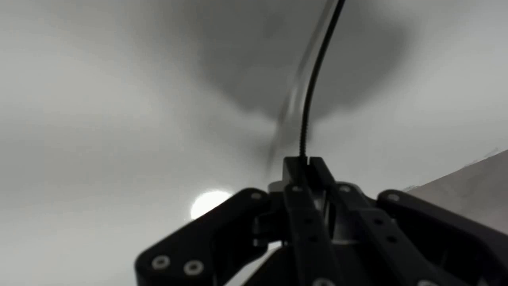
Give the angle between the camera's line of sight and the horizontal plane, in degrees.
74
